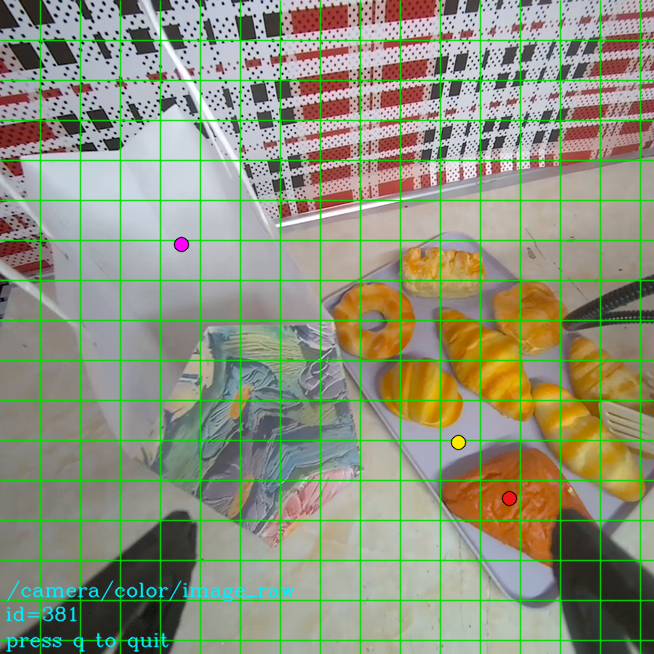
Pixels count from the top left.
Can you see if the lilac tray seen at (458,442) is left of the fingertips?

Nope

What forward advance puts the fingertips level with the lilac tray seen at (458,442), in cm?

Still 24.3 cm.

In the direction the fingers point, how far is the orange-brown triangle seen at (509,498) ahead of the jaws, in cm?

Looks like 16.6 cm.

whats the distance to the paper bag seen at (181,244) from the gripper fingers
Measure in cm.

That's about 27.7 cm.

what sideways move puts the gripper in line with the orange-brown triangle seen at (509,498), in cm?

Just about 12.5 cm right.

